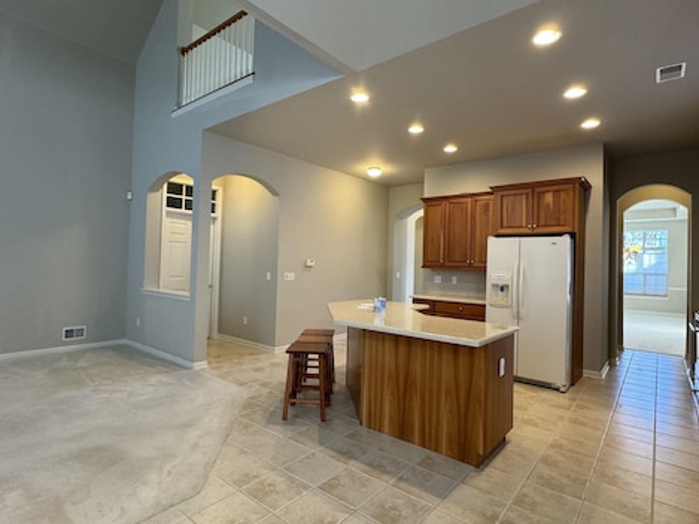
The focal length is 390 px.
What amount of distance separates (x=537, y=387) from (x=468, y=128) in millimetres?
2992

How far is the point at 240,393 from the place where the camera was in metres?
3.95

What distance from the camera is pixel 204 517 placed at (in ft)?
6.72

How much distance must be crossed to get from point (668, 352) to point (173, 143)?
8207 millimetres

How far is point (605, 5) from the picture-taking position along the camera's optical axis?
229 centimetres

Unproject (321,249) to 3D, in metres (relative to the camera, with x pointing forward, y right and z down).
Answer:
(6.33, -0.46, -0.21)

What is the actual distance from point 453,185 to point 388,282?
258cm

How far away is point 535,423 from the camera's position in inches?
134

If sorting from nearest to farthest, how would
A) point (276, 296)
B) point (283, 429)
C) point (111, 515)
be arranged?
point (111, 515)
point (283, 429)
point (276, 296)

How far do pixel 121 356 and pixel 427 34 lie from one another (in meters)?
5.26

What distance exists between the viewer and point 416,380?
9.48 ft

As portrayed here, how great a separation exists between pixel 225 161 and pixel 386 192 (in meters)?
3.61

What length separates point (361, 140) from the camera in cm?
495

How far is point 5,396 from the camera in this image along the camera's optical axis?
144 inches

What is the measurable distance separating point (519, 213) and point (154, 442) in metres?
4.37

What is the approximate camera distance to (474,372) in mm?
2609

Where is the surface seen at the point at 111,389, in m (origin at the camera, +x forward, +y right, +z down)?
(3.96, -2.42, 1.29)

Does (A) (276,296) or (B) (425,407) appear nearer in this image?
(B) (425,407)

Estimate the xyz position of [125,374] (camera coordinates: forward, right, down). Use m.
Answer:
(4.47, -2.56, 1.28)

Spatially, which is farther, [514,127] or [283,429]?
[514,127]

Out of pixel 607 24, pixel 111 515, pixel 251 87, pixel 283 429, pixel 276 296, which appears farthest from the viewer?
pixel 276 296

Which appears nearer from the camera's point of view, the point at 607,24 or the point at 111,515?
the point at 111,515

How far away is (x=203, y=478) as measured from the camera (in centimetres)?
241
